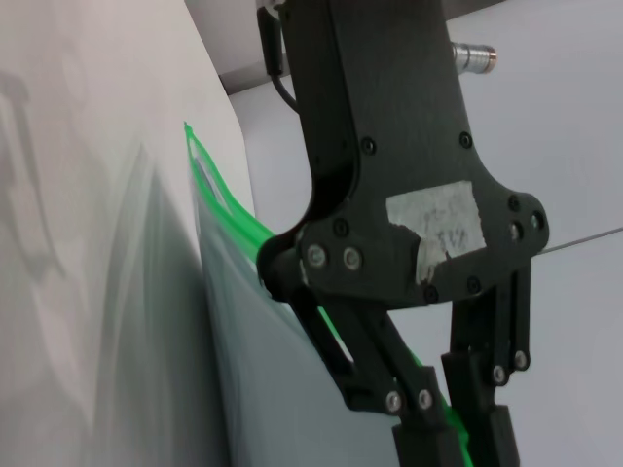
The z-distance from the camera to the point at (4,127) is 17 centimetres.
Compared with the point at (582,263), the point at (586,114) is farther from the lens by 8 centimetres.
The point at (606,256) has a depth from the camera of 52 centimetres.
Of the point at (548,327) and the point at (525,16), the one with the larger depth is the point at (525,16).
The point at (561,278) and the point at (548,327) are 5 centimetres apart.
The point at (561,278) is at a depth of 52 centimetres.
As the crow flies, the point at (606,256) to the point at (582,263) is 2 centimetres.
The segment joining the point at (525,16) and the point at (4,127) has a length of 67 centimetres.
